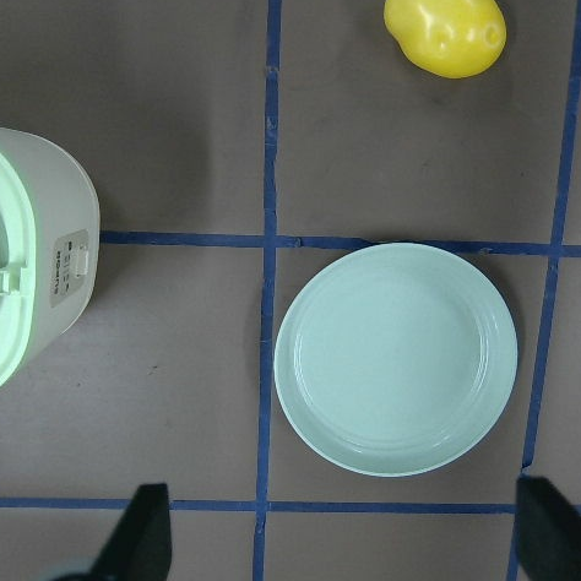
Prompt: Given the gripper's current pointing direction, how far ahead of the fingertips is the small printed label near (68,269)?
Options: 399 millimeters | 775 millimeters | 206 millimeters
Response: 206 millimeters

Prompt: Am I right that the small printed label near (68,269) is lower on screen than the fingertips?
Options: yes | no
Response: no

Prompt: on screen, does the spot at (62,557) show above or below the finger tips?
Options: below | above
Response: below

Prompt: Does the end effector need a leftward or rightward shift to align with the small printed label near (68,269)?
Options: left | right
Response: left

